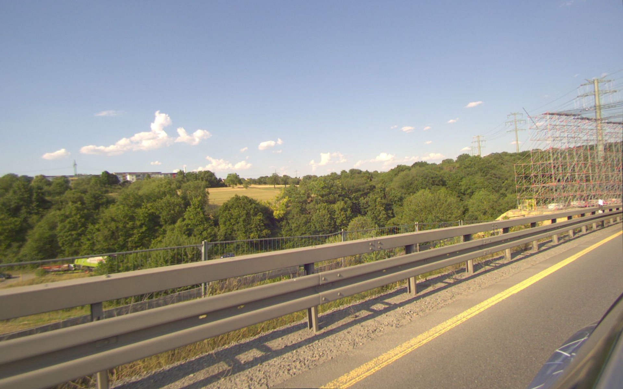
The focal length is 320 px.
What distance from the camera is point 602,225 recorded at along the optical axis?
14358 mm

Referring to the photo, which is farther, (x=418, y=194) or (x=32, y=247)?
(x=32, y=247)

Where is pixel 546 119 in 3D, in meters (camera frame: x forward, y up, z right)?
(53.33, 11.42, 39.69)

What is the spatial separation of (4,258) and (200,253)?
67.0 m

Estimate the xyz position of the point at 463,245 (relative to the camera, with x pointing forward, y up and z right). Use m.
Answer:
(11.34, -1.85, 5.50)

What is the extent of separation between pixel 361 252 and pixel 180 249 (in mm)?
28063

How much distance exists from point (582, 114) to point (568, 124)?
18.9 ft

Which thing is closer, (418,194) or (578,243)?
(578,243)

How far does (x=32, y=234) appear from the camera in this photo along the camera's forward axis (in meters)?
79.3

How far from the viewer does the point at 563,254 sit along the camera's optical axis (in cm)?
770

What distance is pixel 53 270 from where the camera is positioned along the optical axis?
7359 centimetres

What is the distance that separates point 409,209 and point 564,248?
183 feet

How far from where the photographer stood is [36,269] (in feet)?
228

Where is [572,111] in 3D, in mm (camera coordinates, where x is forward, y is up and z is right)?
(58031, 13683, 47829)

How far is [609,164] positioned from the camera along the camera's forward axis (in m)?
76.1

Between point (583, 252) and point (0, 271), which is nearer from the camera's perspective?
point (583, 252)

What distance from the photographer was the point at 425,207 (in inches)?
2399

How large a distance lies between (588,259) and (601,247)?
231 cm

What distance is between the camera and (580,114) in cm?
5911

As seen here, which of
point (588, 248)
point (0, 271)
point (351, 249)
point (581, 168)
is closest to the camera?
point (588, 248)

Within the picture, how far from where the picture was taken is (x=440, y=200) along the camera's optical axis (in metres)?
59.6

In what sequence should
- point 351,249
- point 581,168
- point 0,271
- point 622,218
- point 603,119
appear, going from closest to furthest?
1. point 622,218
2. point 351,249
3. point 581,168
4. point 603,119
5. point 0,271

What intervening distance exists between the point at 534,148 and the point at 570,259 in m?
61.6
